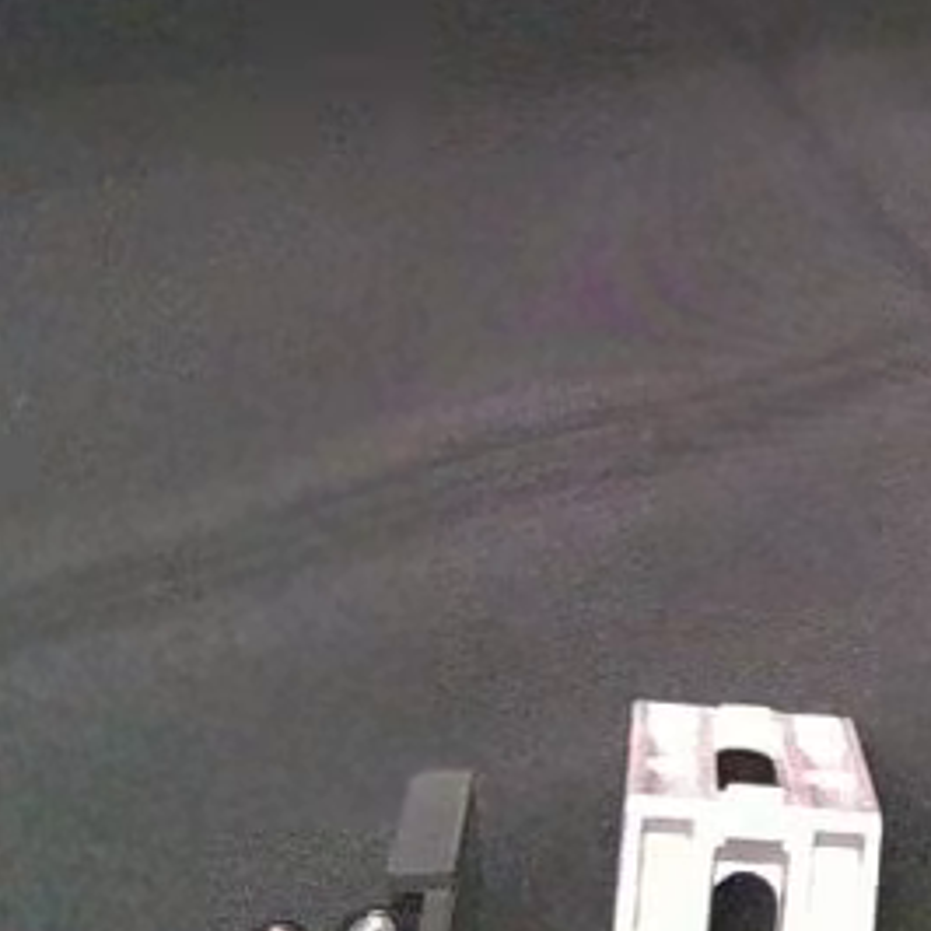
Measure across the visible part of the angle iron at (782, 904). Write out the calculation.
Actual size ≈ 3.4 cm
Edges: (616, 890), (874, 913)
Size in the image = √((874 − 616)² + (913 − 890)²) = 259 px
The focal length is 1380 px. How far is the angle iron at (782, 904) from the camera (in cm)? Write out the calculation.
Depth = focal length × actual size / size in the image = 1380 × 3.4 / 259 = 18.1 cm
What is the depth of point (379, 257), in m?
0.280
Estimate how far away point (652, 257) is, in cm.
28.5
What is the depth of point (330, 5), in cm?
33.3
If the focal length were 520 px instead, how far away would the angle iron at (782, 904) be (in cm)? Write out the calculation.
Depth = focal length × actual size / size in the image = 520 × 3.4 / 259 = 6.8 cm
